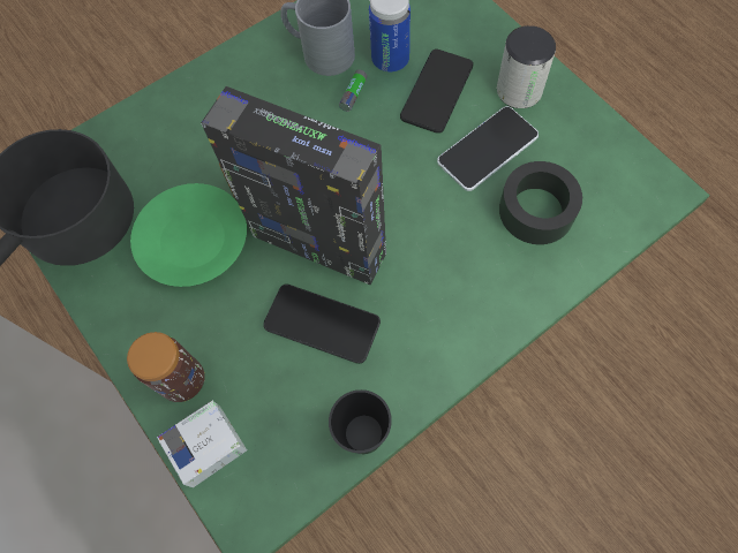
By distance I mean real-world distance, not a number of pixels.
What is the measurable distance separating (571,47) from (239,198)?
1.70 m

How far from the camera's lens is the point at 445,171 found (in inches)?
39.62

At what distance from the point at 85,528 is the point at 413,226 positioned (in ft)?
2.14

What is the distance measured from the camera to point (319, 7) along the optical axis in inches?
41.74

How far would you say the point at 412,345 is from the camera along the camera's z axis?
907 millimetres

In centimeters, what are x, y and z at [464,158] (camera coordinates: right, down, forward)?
(14.6, -18.1, 100.9)

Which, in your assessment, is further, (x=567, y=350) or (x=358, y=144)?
(x=567, y=350)

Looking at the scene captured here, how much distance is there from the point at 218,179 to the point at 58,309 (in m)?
1.11

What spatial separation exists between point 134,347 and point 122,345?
145 millimetres

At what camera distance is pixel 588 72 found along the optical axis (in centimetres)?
215.1

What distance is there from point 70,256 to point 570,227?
2.321 feet

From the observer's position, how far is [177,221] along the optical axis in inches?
39.07

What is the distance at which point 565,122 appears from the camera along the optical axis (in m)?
1.04

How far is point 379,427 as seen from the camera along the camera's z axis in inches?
33.90

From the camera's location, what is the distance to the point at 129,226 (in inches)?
39.25

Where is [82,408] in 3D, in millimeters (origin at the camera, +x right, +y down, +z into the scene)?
(-588, 271, 1398)

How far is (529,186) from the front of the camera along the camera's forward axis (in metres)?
0.98

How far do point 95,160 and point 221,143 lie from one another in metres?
0.36

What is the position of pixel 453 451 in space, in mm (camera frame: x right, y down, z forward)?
(219, 450, 1701)
